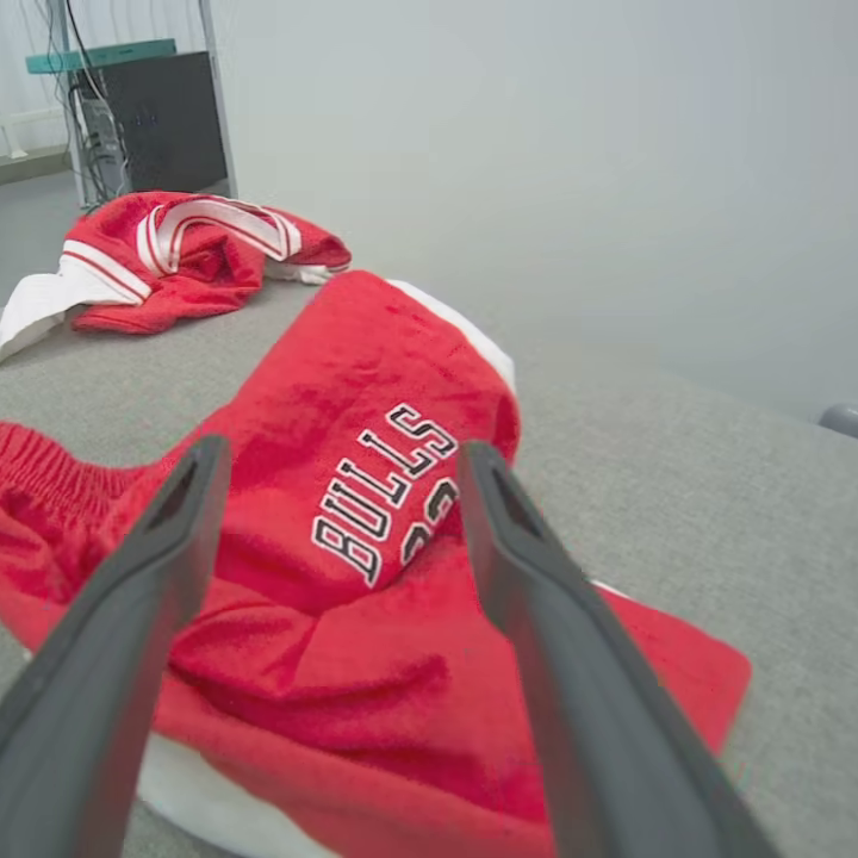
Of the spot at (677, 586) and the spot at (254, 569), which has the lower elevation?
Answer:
It's the spot at (677, 586).
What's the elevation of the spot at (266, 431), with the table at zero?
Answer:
It's 0.076 metres up.
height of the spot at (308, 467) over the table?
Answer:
It's 0.063 metres up.
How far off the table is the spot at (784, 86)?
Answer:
Its height is 0.090 metres.
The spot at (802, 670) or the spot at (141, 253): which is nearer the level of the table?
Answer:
It's the spot at (802, 670).
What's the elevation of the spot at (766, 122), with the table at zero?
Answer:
Its height is 0.063 metres.
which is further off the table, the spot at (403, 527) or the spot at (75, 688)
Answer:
The spot at (75, 688) is higher.
